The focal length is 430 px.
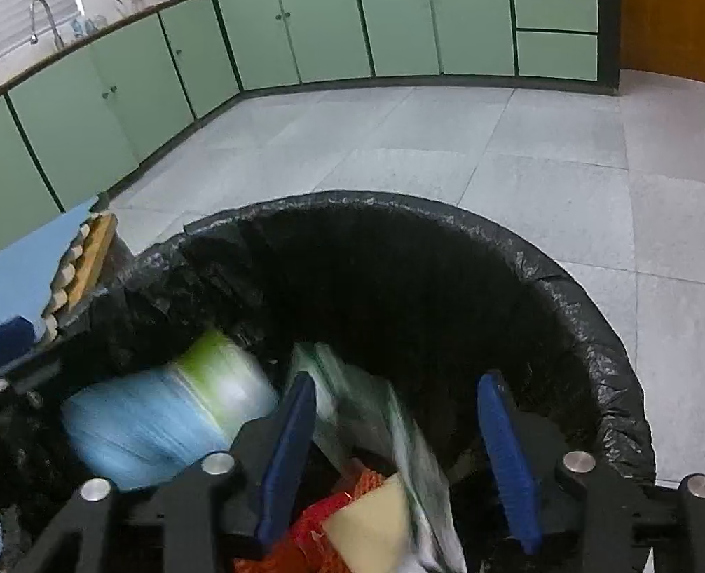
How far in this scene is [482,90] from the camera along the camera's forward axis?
69.27 inches

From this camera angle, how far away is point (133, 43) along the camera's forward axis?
66.97 inches

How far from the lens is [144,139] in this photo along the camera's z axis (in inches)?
76.13

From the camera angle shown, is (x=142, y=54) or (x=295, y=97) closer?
(x=142, y=54)

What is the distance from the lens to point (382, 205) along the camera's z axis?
271mm

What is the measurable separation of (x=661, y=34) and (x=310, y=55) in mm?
1920

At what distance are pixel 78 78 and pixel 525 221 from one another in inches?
76.21

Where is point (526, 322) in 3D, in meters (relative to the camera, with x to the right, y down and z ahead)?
(0.091, 0.020, 0.213)

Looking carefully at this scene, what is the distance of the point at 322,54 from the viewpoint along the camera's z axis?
2.058m

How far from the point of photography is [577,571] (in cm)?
4.6

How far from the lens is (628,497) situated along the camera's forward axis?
0.188ft

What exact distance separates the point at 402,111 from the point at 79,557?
1.897 metres

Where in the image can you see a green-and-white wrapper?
(397, 437)

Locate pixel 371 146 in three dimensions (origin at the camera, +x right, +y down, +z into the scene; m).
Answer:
(0.066, -0.516, 1.543)

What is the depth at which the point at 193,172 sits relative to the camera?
180.4 centimetres

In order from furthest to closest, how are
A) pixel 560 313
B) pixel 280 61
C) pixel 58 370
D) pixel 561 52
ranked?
pixel 280 61 → pixel 561 52 → pixel 58 370 → pixel 560 313

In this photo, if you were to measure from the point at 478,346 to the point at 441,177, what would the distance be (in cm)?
110.6

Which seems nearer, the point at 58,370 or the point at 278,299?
the point at 58,370
